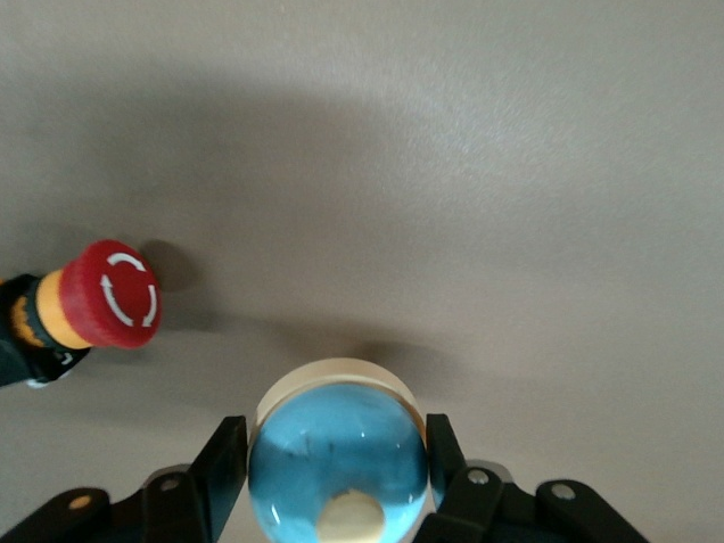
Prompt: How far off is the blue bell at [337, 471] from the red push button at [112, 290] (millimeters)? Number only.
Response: 93

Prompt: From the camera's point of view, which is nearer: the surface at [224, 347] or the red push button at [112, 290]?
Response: red push button at [112, 290]

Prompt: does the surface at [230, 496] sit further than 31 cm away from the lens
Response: no

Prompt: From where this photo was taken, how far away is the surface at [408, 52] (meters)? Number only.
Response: 0.150

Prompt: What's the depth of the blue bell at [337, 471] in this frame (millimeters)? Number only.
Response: 126

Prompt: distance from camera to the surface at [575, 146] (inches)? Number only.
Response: 6.3

